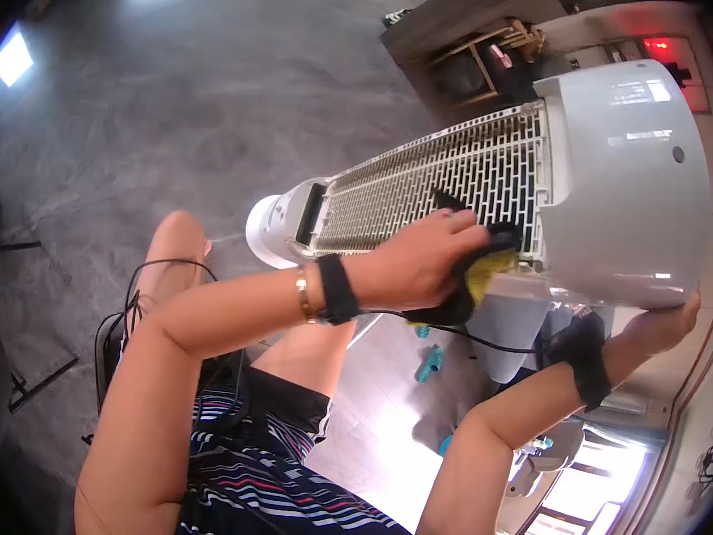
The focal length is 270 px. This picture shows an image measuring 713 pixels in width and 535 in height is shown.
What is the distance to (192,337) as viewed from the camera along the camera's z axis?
0.693 feet

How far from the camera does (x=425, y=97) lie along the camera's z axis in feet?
4.24

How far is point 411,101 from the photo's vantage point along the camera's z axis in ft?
4.17

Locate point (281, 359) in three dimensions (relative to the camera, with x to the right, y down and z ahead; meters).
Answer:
(-0.143, 0.176, 0.486)

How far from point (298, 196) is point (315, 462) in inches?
50.88

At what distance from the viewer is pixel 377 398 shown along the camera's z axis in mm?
1278

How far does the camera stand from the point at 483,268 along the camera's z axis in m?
0.22

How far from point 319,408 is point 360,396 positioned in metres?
0.83

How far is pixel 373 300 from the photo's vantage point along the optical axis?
22.8 cm

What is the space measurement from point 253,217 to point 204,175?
9.56 inches

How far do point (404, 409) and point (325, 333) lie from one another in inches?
44.62

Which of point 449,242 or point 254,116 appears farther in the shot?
point 254,116

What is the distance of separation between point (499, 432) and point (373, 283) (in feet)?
0.79

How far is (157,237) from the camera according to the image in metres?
0.40

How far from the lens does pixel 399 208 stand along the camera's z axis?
15.05 inches

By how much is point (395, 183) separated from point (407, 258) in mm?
219

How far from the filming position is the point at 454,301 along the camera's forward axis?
0.821 feet

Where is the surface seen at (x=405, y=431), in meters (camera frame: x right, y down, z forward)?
(0.284, 0.979, 1.398)

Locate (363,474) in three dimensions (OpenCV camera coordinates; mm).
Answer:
(29, 1178, 1225)
